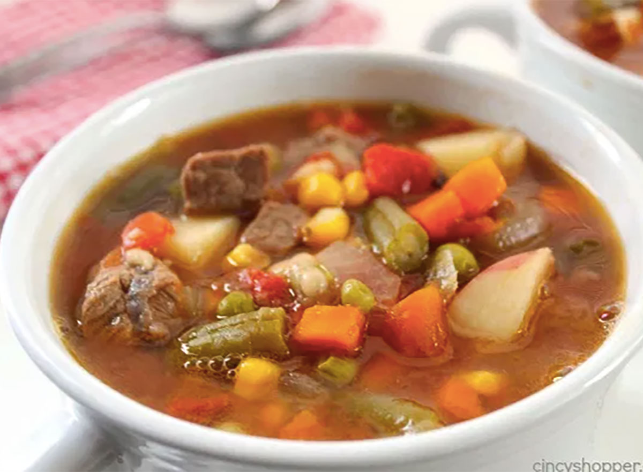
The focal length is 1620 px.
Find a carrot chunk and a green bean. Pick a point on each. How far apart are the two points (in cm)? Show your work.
Carrot chunk: pixel (330, 329), depth ≈ 34.9 cm
Green bean: pixel (239, 336), depth ≈ 34.8 cm
Difference across the image ≈ 2.0 cm
Depth difference = 34.9 - 34.8 = 0.1 cm
Straight-line distance = √(difference across the image² + depth difference²) = √(2.0² + 0.1²) = 2.0 cm
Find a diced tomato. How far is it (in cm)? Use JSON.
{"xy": [397, 170], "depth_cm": 40.3}
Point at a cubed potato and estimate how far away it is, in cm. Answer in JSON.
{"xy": [476, 150], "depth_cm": 40.9}
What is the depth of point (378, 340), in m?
0.354
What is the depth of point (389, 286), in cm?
36.6
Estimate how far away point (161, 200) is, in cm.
40.0
